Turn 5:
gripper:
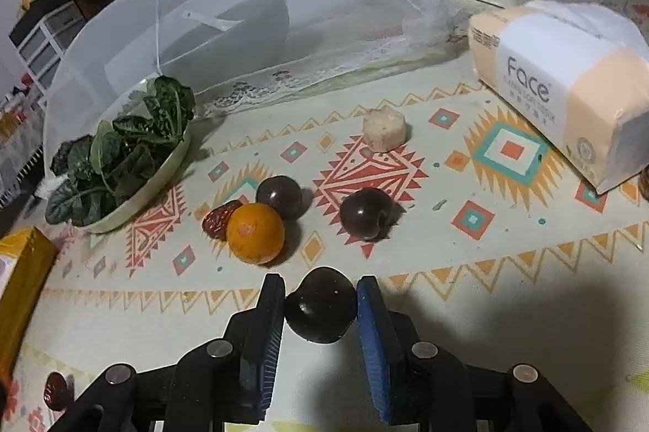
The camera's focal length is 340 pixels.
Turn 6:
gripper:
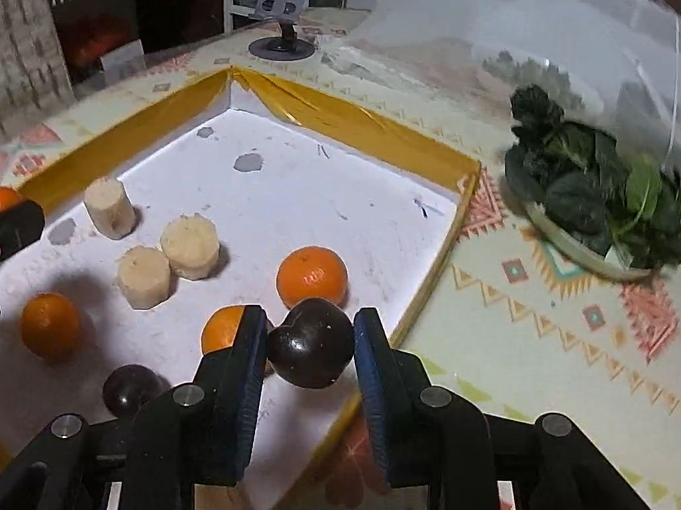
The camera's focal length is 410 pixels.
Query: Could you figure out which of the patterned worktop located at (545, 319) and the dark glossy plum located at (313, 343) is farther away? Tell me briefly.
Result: The patterned worktop sits farther back.
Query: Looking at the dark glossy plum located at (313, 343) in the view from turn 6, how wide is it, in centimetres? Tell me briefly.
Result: Maybe 2.8 cm.
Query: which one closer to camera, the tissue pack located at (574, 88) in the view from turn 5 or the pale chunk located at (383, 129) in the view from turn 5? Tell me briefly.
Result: The tissue pack, it seems.
